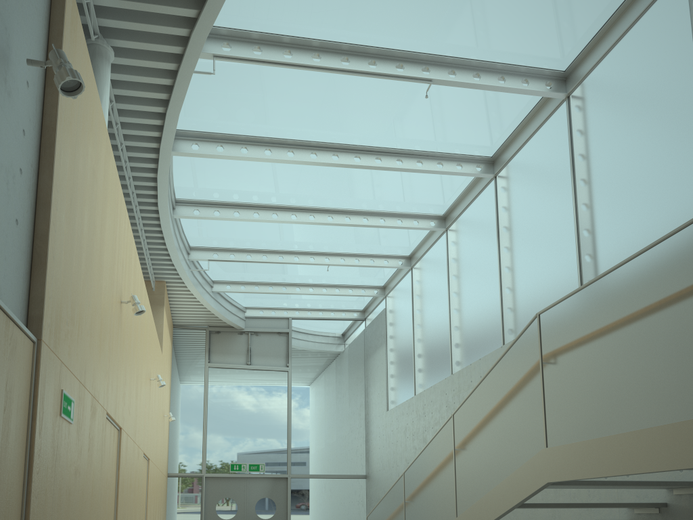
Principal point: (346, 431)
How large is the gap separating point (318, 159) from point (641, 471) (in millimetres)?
6178

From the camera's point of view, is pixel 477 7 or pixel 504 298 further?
pixel 504 298

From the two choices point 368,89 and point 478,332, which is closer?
point 368,89

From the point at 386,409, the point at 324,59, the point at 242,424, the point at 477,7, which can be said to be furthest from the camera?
the point at 242,424

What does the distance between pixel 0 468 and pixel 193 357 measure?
1164cm

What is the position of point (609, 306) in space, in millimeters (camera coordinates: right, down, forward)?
(1602, -766, 3504)

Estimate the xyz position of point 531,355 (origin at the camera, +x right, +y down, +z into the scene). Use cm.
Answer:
(139, -57, 433)

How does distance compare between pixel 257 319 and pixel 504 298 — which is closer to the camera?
pixel 504 298

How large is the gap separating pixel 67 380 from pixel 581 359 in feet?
10.4

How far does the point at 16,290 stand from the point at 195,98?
5.00m

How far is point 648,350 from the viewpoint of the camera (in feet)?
10.4

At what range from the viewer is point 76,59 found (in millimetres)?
3331

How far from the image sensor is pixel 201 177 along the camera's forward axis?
321 inches

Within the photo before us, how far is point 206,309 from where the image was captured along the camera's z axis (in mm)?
12516

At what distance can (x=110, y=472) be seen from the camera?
5.18m

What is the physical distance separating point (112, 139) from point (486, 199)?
16.8ft

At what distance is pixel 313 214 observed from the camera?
9323 mm

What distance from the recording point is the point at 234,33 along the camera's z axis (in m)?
5.63

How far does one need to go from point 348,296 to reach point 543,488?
9613mm

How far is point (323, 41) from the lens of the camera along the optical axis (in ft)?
19.1

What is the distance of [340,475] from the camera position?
1405 cm

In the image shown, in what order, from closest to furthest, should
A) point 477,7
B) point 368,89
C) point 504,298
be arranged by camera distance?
point 477,7 → point 368,89 → point 504,298

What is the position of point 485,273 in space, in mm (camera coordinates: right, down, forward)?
(2046, -2328, 8458)
